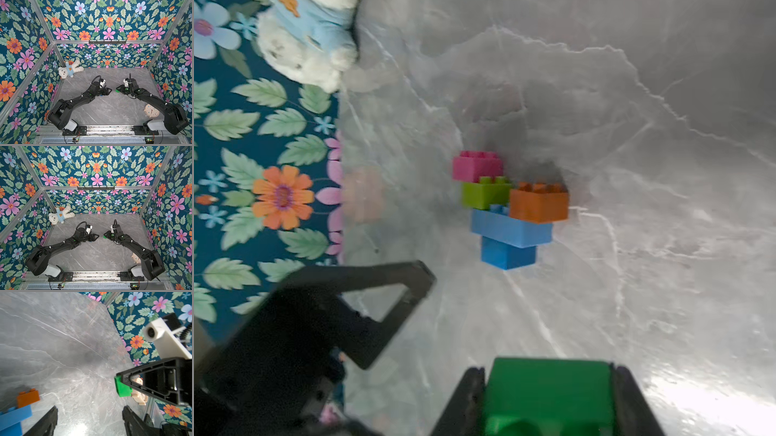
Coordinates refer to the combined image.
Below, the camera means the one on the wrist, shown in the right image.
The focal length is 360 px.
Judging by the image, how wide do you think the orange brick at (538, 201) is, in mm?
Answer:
Approximately 29 millimetres.
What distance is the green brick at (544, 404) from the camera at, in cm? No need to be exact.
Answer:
Approximately 8 centimetres.
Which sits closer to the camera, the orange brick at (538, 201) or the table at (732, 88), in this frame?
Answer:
That would be the table.
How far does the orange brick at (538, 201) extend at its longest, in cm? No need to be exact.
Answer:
About 4 centimetres, I think.
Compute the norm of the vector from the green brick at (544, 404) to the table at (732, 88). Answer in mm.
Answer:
The distance is about 173 millimetres.
